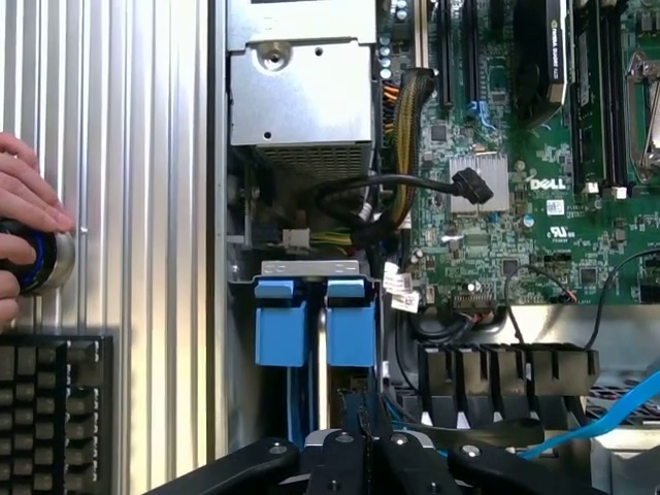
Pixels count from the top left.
Query: i need the depth for the drive carriers @ (351, 335)
Result: Around 181 mm.
Query: i need the depth for the knob @ (46, 259)
Result: Around 333 mm.
Query: i need the depth for point (411, 369)
Result: Around 320 mm.
Query: i need the depth for point (207, 297)
Result: Around 172 mm.
Query: i need the depth for point (531, 240)
Result: Around 312 mm.
Query: i need the depth for point (449, 91)
Result: Around 315 mm.
Query: Distance of point (467, 225) from the lens?
Result: Close to 316 mm.
